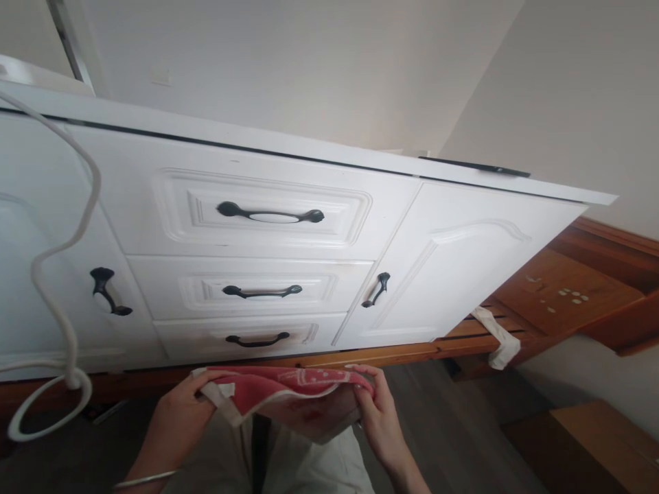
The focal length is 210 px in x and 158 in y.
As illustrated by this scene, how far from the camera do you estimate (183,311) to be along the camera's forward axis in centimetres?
41.1

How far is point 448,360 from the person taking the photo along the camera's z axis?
49.85 inches

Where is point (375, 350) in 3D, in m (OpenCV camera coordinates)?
(0.162, 0.486, 0.766)

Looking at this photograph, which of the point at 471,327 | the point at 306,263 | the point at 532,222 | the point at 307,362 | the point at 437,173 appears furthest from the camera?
the point at 471,327

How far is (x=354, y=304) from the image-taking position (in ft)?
1.637

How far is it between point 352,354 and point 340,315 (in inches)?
13.30

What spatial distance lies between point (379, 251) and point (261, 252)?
0.208 metres

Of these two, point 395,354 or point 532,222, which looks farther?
point 395,354

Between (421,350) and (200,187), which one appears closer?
(200,187)

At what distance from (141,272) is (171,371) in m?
0.473

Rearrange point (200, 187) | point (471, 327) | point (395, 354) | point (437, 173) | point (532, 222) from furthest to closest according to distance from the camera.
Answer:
1. point (471, 327)
2. point (395, 354)
3. point (532, 222)
4. point (437, 173)
5. point (200, 187)

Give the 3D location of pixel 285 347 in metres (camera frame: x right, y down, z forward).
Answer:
(-0.124, 0.375, 0.600)

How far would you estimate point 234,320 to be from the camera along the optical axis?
460mm

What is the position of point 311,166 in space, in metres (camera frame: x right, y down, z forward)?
(-0.022, -0.130, 0.255)

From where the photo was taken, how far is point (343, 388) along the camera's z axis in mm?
356

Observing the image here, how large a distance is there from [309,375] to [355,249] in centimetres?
28.3

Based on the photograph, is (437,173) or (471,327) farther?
(471,327)

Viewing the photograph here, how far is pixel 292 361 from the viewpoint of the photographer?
0.663 metres

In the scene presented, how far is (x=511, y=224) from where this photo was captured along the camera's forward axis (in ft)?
1.383

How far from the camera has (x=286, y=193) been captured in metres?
0.278

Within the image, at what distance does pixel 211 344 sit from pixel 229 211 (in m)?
0.471

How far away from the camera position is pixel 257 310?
1.487 ft

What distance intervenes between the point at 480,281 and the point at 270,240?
53.9 centimetres
